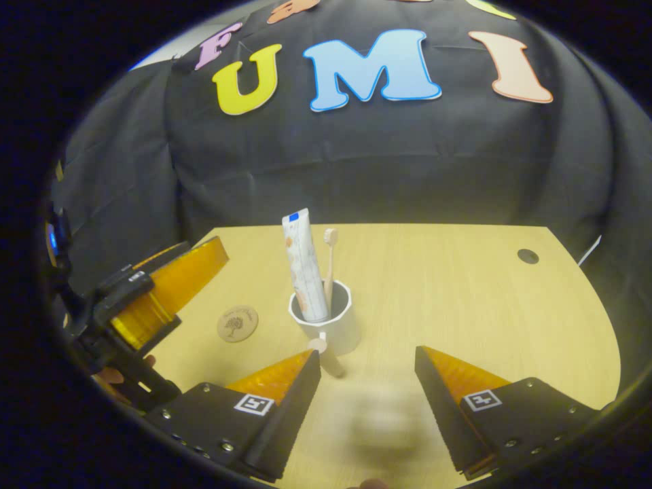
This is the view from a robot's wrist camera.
> Calculate the distance from the point at (314, 219) to the point at (517, 232).
A. 345 millimeters B. 1057 millimeters C. 603 millimeters D. 1851 millimeters
C. 603 millimeters
> Calculate the distance from the point at (520, 188) to the point at (514, 216).
A. 163 millimeters B. 35 millimeters C. 58 millimeters D. 97 millimeters
D. 97 millimeters
> Calculate the distance from the point at (300, 303) to the point at (278, 183).
A. 249 millimeters B. 542 millimeters
B. 542 millimeters
> depth of the point at (278, 183) relative to the point at (300, 303), how much more
A. 745 millimeters B. 427 millimeters
B. 427 millimeters
